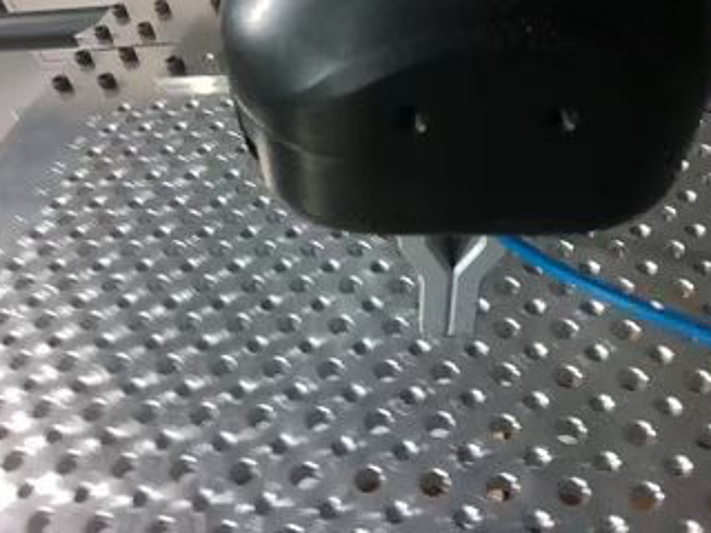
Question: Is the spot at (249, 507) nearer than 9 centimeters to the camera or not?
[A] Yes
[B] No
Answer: B

